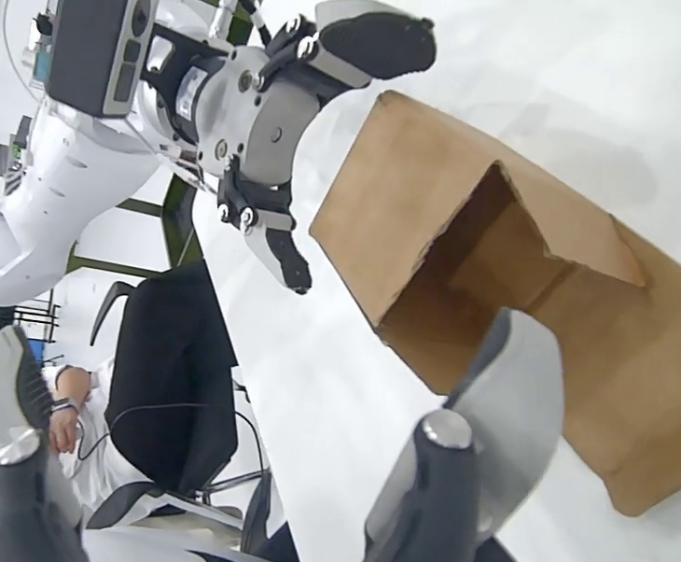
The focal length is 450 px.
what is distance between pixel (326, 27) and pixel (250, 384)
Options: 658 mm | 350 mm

350 mm

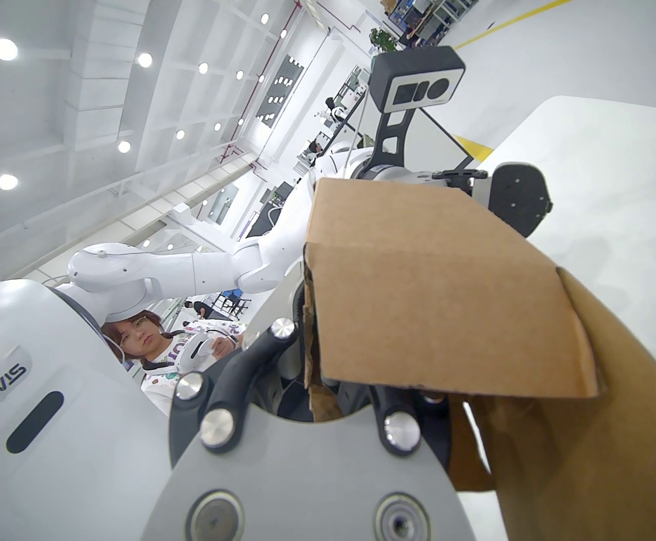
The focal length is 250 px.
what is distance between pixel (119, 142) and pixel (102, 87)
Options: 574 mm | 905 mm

905 mm

